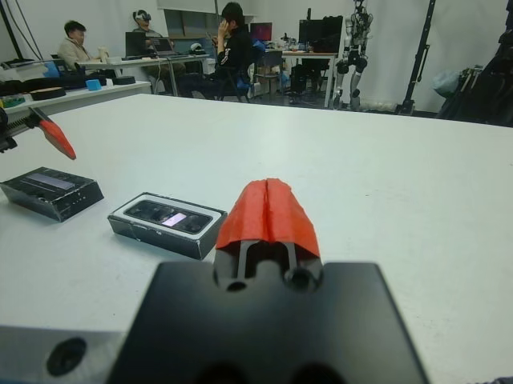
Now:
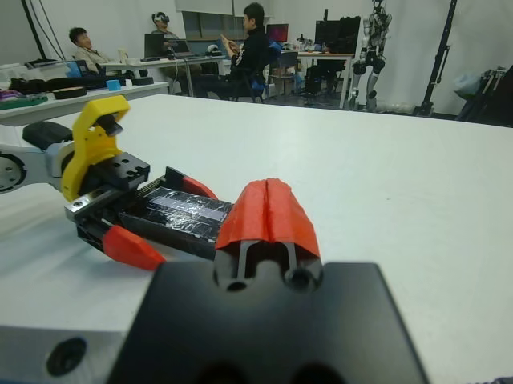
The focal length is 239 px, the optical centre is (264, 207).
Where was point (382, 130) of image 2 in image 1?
[363, 128]
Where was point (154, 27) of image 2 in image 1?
[135, 25]
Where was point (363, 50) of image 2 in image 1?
[346, 49]
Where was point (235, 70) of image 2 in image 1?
[219, 68]
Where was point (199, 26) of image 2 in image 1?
[182, 25]
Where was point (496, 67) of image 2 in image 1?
[474, 65]
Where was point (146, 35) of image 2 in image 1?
[127, 33]
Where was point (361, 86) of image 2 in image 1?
[345, 84]
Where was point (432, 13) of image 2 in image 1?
[412, 12]
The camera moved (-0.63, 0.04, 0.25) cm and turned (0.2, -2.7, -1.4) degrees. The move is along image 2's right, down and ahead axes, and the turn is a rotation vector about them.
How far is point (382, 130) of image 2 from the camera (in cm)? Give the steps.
In image 1: (363, 128)
Lens distortion: small
With the camera's turn undone = (363, 128) rotated by (-0.2, 2.7, 1.4) degrees = (378, 130)
Parallax in x = 378 - 382 = -4 px, too small to triangulate
Depth ≈ 48.4 cm
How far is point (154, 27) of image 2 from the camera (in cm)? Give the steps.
In image 1: (135, 25)
Lens distortion: small
With the camera's turn undone = (135, 25) rotated by (-0.2, 2.7, 1.4) degrees = (154, 28)
Parallax in y = 28 - 27 = 1 px, too small to triangulate
Depth ≈ 289.2 cm
